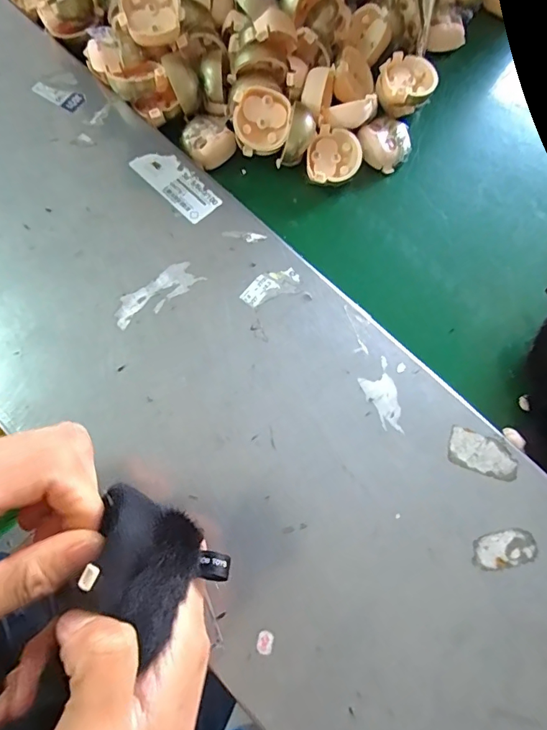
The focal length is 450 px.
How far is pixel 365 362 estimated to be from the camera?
32.4 centimetres

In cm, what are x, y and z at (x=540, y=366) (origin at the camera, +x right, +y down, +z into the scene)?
(20.0, 0.1, 33.4)

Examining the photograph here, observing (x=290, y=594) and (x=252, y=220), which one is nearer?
(x=290, y=594)

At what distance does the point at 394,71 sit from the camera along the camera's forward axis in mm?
403

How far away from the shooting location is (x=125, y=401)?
308 mm

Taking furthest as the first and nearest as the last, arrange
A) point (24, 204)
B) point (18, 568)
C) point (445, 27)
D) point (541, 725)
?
point (445, 27) → point (24, 204) → point (541, 725) → point (18, 568)

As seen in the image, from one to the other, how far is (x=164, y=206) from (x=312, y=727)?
36.8cm

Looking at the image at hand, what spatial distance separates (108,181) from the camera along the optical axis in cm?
36.1

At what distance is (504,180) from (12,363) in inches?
17.38

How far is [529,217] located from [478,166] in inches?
2.67

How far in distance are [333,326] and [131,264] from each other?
0.160 metres

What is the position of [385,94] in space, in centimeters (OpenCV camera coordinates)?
(9.9, -23.9, 39.8)

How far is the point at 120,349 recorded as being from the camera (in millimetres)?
321

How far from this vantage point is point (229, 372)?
1.043ft

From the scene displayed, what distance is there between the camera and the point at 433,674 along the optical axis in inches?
10.43

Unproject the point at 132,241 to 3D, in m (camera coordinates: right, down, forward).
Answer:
(-0.109, -0.095, 0.347)

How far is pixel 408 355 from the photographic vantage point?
0.333 metres

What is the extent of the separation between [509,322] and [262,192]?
0.237 metres

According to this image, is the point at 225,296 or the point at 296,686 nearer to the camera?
the point at 296,686

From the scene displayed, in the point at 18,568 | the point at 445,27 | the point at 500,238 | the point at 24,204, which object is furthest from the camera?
the point at 445,27

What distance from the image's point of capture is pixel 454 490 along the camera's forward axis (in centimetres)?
30.1

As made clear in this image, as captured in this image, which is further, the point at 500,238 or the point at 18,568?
the point at 500,238

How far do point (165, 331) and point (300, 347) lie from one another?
0.099 metres
